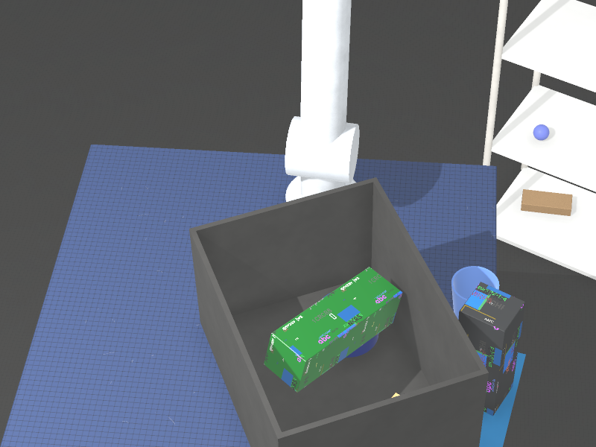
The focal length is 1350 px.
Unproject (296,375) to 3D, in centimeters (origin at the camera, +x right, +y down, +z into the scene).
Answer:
(-0.3, 21.9, 195.0)

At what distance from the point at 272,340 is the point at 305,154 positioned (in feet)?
1.24

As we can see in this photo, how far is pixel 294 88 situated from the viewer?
13.087ft

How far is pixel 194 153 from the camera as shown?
2444 millimetres

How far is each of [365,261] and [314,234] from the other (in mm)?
131

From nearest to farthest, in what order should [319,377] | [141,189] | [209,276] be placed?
1. [209,276]
2. [319,377]
3. [141,189]

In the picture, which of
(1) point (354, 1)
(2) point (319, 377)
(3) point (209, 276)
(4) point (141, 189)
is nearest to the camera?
(3) point (209, 276)

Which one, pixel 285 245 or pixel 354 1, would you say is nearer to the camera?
pixel 285 245

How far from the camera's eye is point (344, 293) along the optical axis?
2.03 meters

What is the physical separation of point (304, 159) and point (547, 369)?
1.29 meters

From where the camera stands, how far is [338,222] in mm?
2109

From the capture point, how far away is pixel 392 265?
209.1 cm

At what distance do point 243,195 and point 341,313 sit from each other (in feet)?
1.45

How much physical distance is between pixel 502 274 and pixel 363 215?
1424 millimetres

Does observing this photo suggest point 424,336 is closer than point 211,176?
Yes

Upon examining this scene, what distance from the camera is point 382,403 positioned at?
178.8 centimetres

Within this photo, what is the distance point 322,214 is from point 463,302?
25.3 centimetres

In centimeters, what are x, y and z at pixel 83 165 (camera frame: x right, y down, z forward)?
(-59.9, -16.3, 378.6)

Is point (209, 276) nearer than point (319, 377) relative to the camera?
Yes

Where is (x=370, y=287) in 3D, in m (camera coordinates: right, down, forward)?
(0.110, 0.096, 2.049)

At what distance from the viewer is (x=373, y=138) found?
383.1 cm

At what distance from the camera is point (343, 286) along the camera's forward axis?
204.1 centimetres

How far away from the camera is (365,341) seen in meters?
2.06
